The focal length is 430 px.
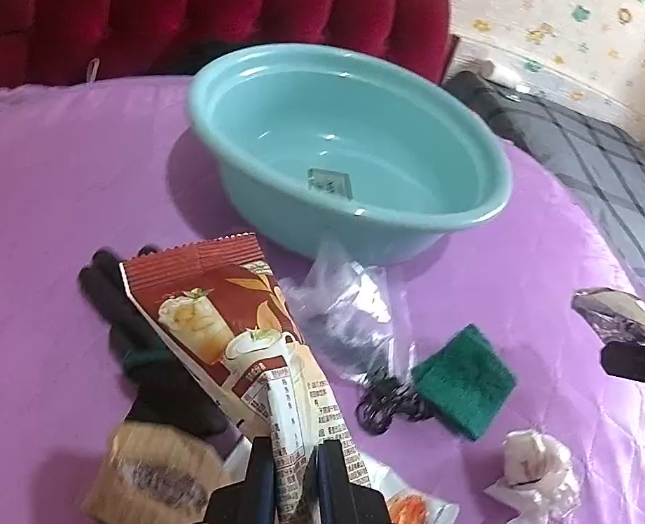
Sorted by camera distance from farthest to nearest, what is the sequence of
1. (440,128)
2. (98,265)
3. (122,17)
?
1. (122,17)
2. (440,128)
3. (98,265)

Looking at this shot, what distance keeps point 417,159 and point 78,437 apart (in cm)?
39.6

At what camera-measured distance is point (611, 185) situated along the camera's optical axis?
121.0 cm

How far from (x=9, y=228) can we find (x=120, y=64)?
0.808 metres

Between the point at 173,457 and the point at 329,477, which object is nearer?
the point at 329,477

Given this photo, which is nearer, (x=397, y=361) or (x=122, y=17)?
(x=397, y=361)

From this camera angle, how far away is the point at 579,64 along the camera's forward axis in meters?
1.414

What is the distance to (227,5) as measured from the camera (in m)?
0.909

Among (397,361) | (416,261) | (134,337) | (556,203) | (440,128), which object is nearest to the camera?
(134,337)

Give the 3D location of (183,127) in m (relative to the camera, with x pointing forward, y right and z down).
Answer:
(0.423, -0.142, -0.146)

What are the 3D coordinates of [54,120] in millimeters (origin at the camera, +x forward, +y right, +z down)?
(385, -281, -168)

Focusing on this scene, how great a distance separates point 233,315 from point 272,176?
144 mm

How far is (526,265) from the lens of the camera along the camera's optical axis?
41.0 centimetres

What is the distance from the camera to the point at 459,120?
15.73 inches

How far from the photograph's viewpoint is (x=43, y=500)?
0.177 meters

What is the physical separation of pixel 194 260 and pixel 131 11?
3.344 feet

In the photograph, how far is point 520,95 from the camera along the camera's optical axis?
1339 mm

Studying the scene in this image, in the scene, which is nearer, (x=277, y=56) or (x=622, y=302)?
(x=622, y=302)

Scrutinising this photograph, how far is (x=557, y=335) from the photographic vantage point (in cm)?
35.7

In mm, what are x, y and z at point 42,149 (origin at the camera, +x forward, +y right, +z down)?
(352, -270, -125)

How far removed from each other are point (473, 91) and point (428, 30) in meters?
0.299

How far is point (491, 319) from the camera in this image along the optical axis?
0.351 metres

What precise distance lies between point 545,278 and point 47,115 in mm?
557
